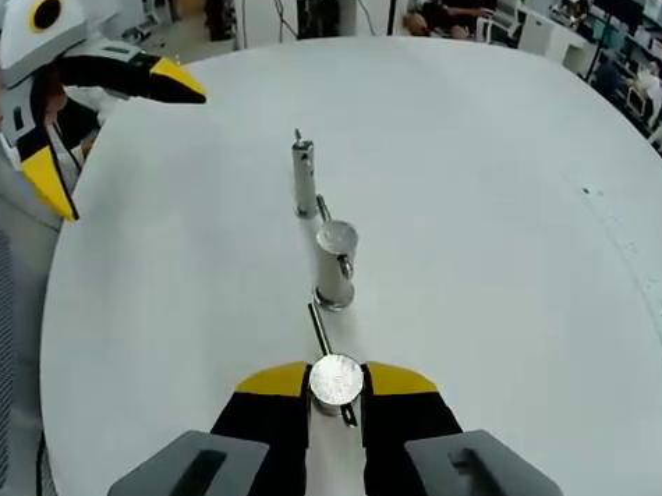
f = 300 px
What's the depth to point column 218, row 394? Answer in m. 0.151 m.
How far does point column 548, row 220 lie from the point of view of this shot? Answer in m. 0.228 m.
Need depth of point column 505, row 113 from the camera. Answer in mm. 333 mm.
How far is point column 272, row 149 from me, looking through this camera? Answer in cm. 26.8 cm.
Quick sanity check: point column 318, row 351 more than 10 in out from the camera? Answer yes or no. No.
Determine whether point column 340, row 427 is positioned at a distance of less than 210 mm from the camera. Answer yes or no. Yes.
